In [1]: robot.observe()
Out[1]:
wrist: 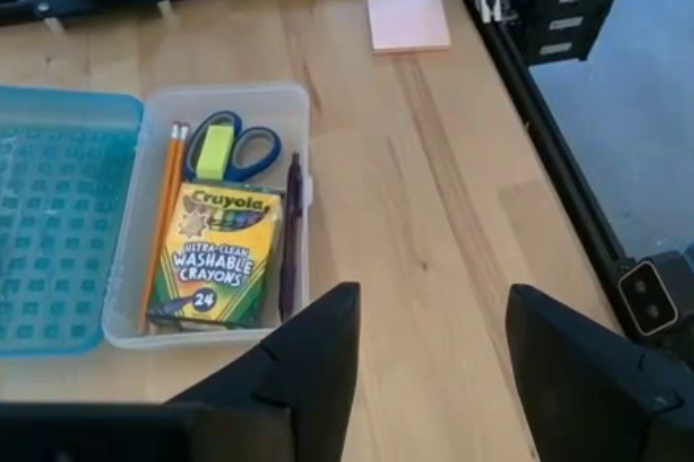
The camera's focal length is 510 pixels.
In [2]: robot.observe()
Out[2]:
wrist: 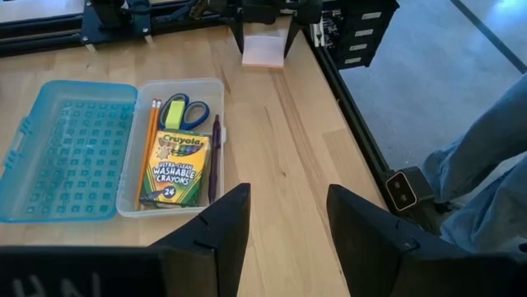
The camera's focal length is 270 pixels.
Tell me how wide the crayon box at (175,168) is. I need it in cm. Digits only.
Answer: 7.7
